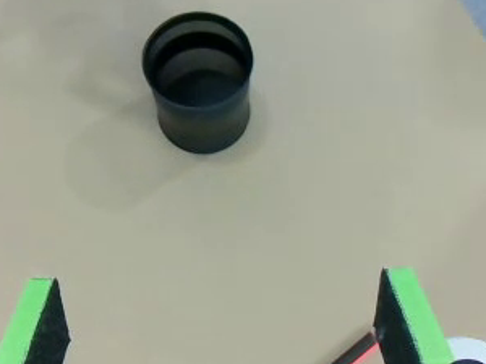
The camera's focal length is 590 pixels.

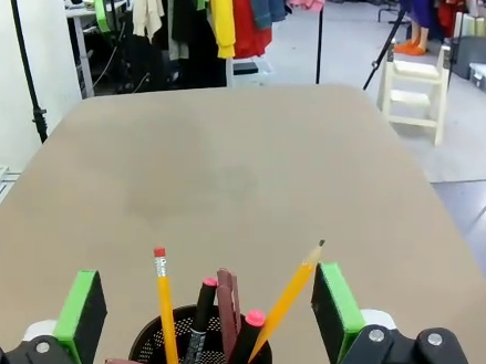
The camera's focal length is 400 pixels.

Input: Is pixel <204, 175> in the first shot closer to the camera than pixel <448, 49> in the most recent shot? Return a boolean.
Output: true
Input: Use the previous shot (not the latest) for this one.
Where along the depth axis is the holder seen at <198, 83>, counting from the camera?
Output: ~19.6 in
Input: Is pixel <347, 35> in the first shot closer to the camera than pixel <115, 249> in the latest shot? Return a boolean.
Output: false
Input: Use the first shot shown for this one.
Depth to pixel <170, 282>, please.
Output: ~18.7 in
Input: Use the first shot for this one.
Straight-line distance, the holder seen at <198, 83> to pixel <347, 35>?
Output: ~6.2 in
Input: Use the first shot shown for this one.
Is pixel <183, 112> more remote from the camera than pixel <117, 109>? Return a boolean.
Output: false
